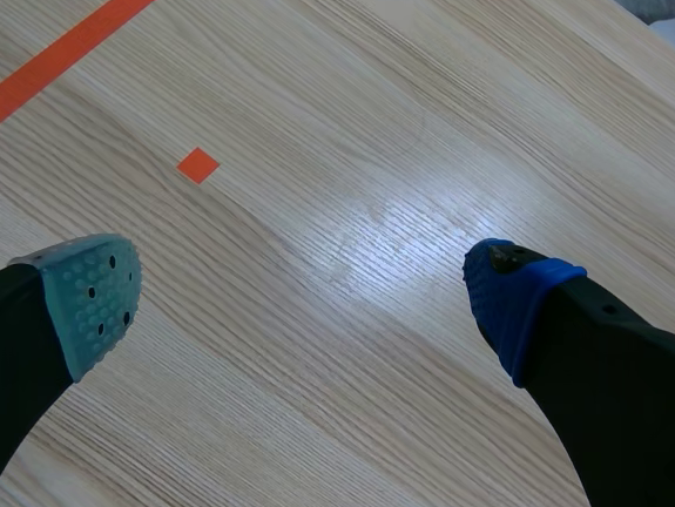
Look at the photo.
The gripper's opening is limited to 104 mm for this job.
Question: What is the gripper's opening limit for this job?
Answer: The opening limit is 104 mm.

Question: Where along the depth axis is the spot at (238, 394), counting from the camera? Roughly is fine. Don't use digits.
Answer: Eleven inches

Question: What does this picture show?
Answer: It shows an open gripper with covered fingertips above a mostly bare wood-grain surface marked with an orange-red strip and a small square.

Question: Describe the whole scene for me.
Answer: Two dark gripper fingers, one with a teal textured tip and the other with a blue covering, reach in from the left and right over a light wood-grain surface. An orange-red strip crosses the upper left corner, and a small square of the same colour lies near it. The space between the fingers is empty apart from a bright patch of reflected light.

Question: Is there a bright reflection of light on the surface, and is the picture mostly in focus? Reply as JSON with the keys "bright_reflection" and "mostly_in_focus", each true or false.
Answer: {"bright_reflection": true, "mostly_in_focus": true}

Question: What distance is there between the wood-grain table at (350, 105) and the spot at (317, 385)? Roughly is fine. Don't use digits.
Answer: Eight inches

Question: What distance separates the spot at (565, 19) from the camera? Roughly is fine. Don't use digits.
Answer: Seventeen inches

